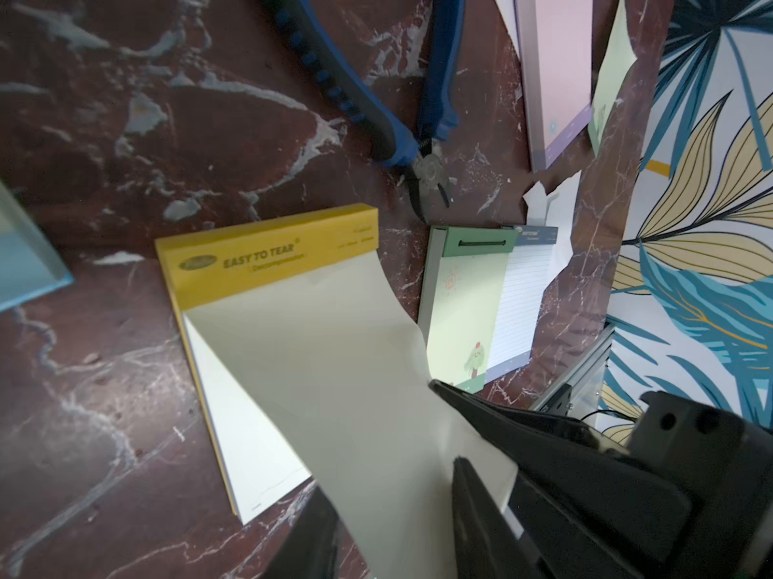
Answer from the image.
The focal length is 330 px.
Moving the gripper left: does that take it away from the yellow header? Return a boolean. Answer: False
If the robot picked up the yellow header and carried it to the pale green page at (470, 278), would that object end up farther from the camera or closer to it than where it started? Answer: Farther.
Is the pale green page left or right of the fingertips from this viewpoint? Answer: Right.
I need the gripper to get closer to the yellow header. In the image, should it go down or up? Answer: Up.
